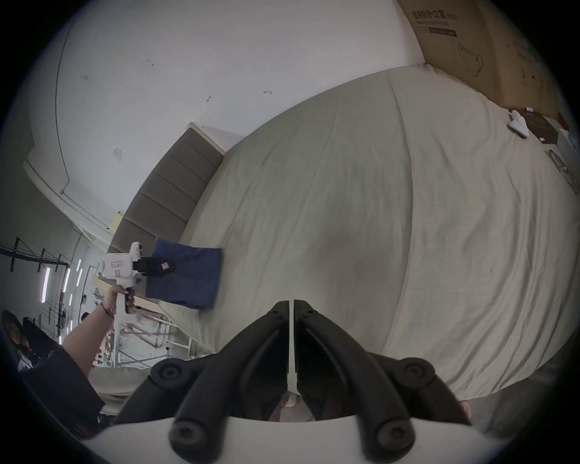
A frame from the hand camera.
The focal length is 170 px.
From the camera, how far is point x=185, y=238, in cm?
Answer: 77.5 centimeters.
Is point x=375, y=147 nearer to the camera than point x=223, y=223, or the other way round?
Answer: Point x=375, y=147.
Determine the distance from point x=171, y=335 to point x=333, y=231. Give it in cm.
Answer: 198.6 centimeters.
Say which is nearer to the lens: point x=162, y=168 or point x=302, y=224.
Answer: Point x=302, y=224.
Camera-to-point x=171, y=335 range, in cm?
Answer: 130.9 centimeters.
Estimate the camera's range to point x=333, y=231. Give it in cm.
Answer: 29.8 centimeters.
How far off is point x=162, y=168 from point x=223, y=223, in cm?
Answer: 65.8 centimeters.
